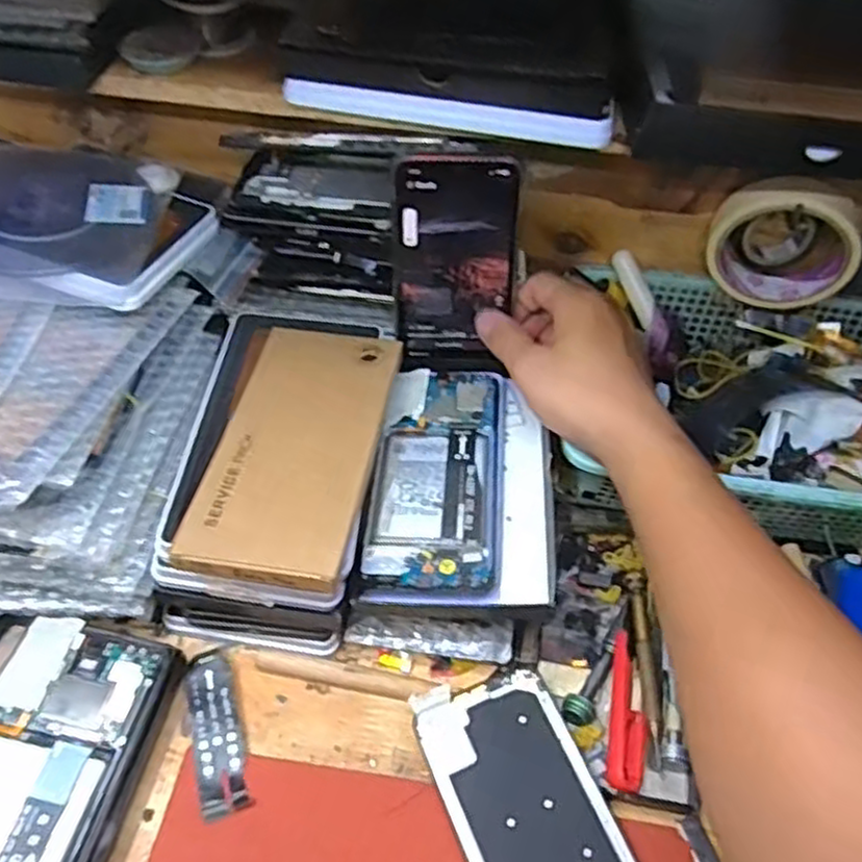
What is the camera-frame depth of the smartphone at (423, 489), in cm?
44.1
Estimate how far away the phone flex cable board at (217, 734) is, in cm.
39.2
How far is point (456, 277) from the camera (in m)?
0.459
